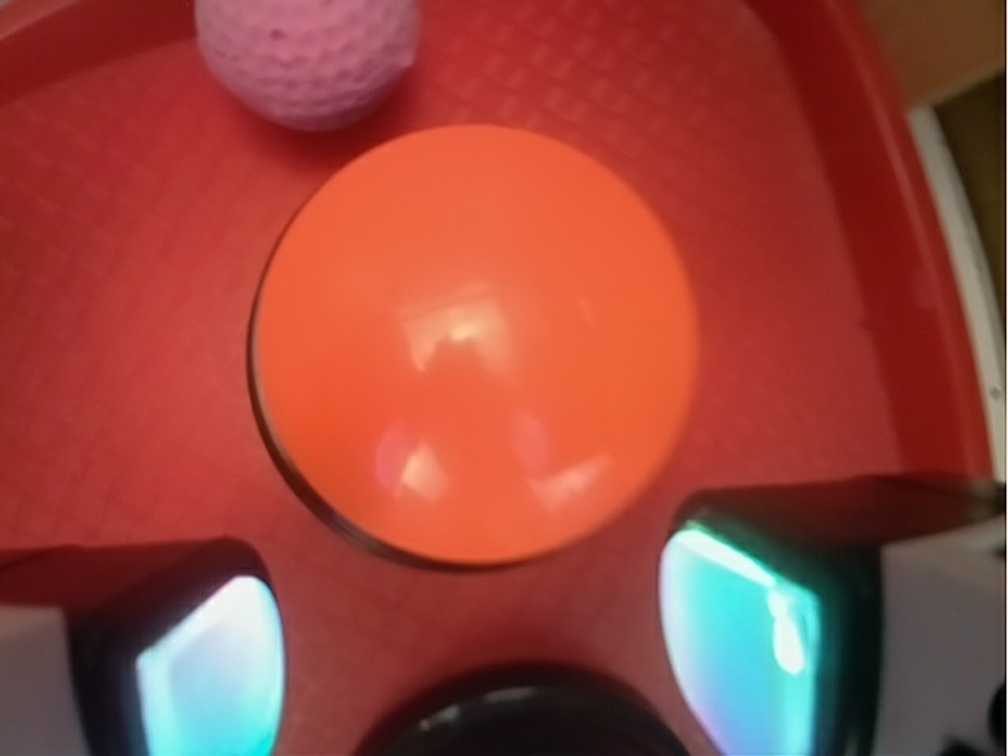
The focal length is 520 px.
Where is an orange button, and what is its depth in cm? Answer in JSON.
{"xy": [474, 326], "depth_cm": 8.1}
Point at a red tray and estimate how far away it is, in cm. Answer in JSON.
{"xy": [750, 117], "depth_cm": 12.8}
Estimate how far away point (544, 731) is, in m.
0.100
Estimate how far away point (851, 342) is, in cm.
13.0
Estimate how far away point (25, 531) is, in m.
0.106
